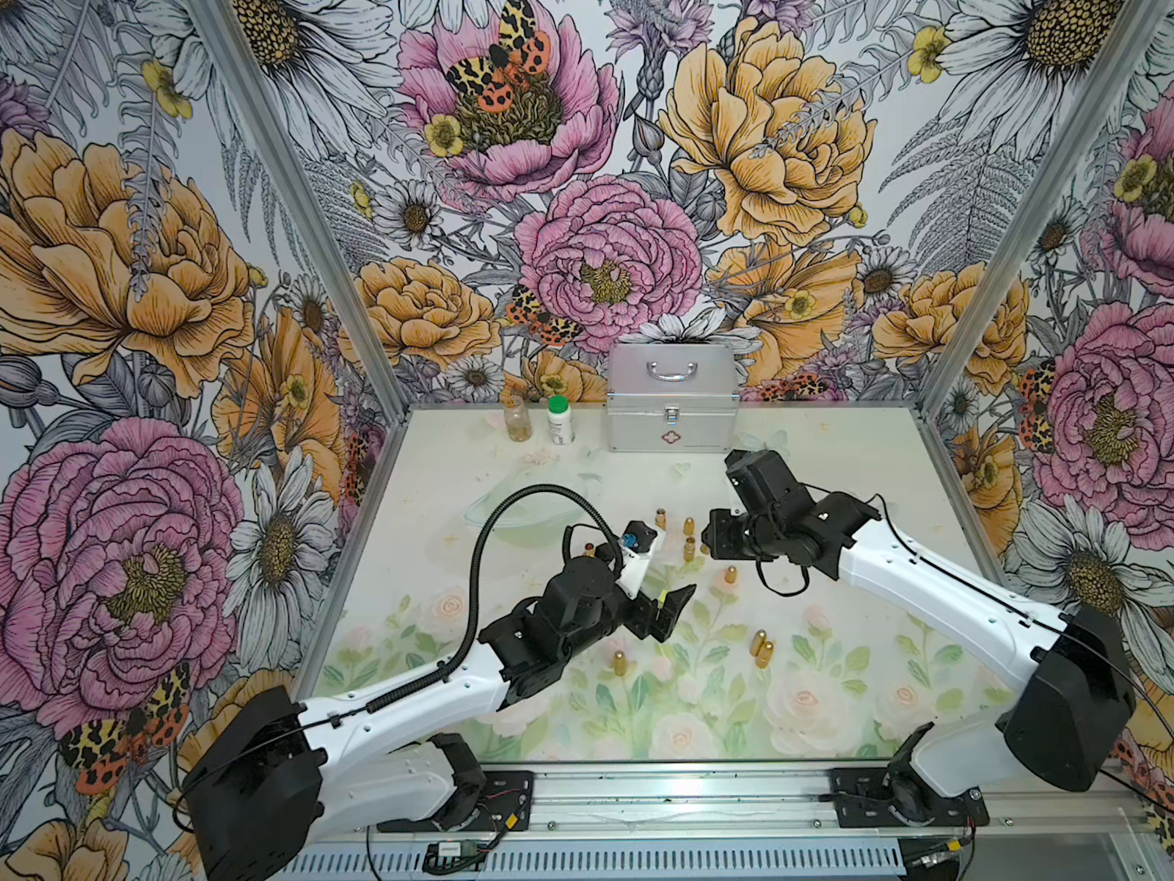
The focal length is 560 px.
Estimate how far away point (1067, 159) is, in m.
0.851
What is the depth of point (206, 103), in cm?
72.6
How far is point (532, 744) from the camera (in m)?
0.812
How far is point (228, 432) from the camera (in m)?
0.764
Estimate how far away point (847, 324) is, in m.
1.122
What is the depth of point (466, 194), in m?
0.919
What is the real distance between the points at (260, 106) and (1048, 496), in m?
1.341
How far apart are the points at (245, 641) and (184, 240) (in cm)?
53.8
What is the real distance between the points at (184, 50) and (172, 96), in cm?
7.2
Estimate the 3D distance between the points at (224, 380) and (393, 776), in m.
0.563
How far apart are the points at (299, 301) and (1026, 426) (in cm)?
126.0
